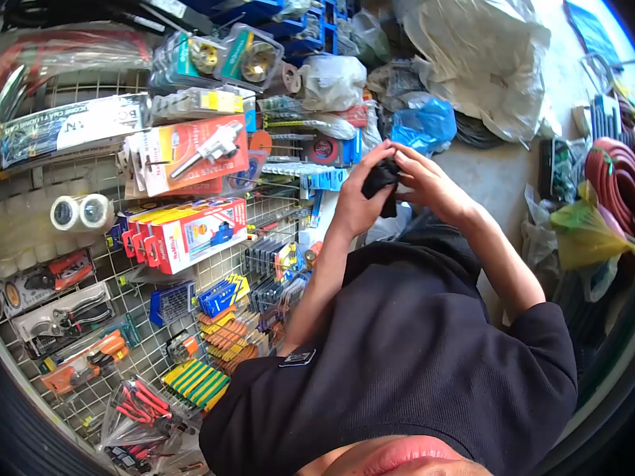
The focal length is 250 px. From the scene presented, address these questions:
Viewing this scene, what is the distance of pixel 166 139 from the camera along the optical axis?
356 mm

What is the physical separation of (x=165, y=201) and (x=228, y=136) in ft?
0.69

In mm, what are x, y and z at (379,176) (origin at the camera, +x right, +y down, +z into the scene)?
(96, -94, 363)

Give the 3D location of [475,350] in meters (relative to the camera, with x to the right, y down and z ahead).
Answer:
(0.151, 0.107, 0.179)

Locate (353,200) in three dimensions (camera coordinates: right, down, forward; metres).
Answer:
(0.057, -0.060, 0.383)

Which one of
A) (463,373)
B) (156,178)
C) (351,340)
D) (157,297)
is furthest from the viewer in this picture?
(157,297)

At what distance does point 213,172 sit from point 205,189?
0.319 feet

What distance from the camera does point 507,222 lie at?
3.714 ft

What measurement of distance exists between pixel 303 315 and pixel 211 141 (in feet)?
1.20

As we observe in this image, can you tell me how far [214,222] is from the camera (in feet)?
1.35

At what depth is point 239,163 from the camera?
18.95 inches

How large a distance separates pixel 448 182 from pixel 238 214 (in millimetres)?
377

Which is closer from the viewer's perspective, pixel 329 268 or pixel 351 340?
pixel 351 340

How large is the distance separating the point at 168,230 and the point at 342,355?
30.3 centimetres

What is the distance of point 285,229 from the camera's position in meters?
1.13

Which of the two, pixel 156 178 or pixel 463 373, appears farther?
pixel 156 178

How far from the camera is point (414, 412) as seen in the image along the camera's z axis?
14.9 cm

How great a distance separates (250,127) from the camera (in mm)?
657

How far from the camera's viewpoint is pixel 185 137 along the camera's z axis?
38.2 cm

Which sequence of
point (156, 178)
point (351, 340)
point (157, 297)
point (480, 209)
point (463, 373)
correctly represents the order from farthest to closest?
point (157, 297)
point (156, 178)
point (480, 209)
point (351, 340)
point (463, 373)

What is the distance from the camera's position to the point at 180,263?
14.19 inches

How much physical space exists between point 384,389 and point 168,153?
0.48 m
